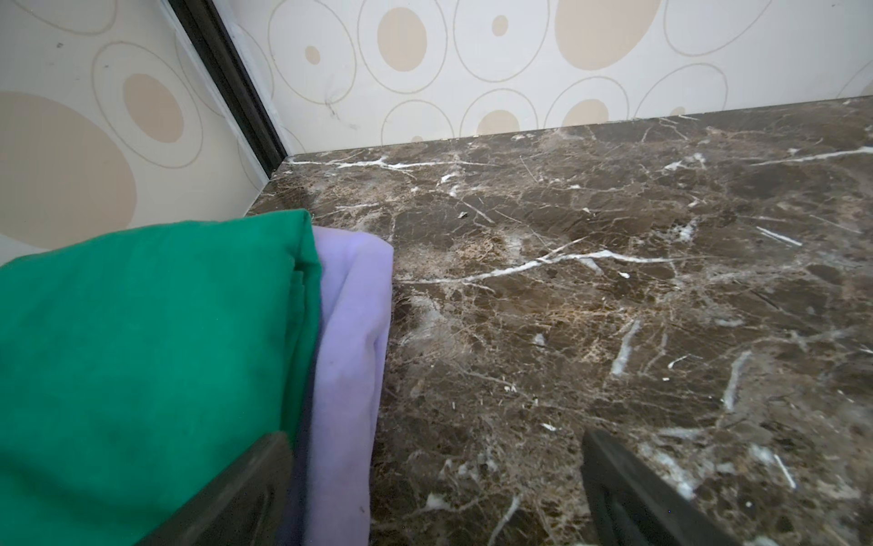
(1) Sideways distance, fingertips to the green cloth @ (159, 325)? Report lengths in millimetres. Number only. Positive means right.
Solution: -123
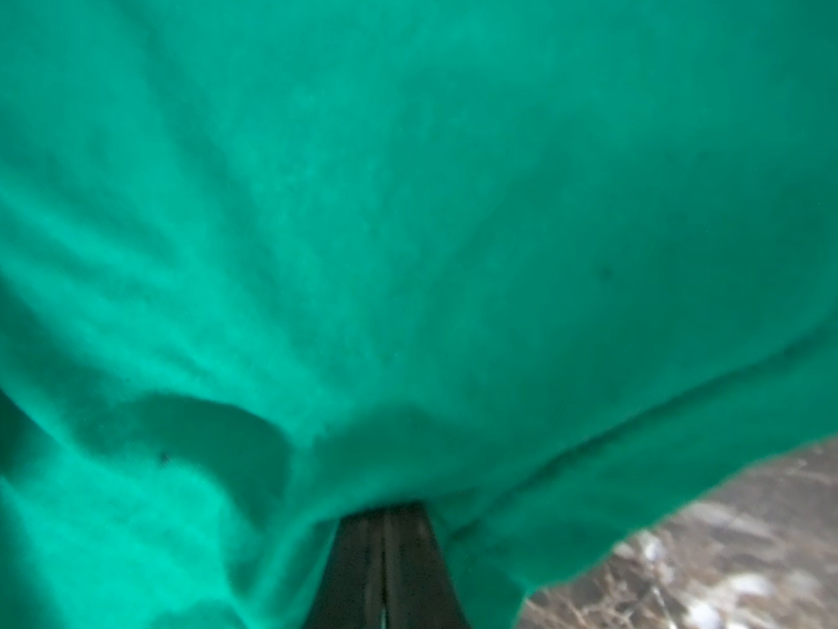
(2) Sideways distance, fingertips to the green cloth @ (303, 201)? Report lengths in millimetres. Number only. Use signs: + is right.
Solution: -16
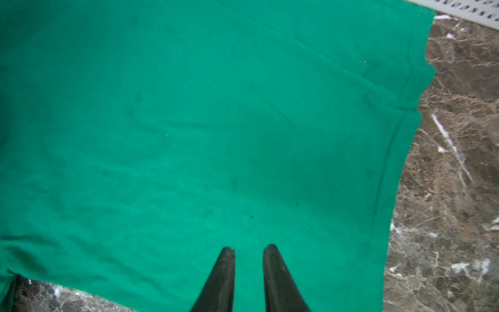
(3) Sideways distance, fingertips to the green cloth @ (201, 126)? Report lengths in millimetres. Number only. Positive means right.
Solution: -57
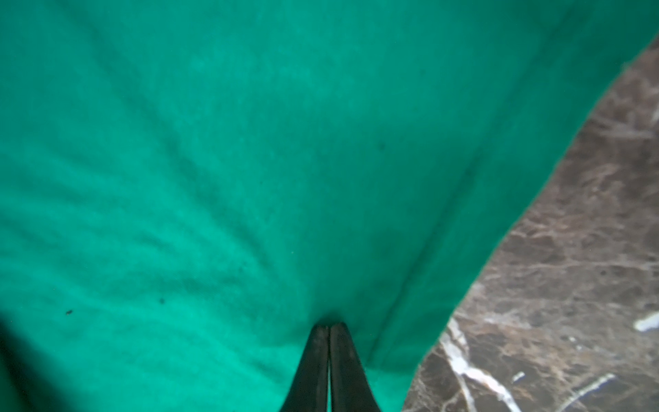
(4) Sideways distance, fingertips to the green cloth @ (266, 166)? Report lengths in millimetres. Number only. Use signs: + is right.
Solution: -21
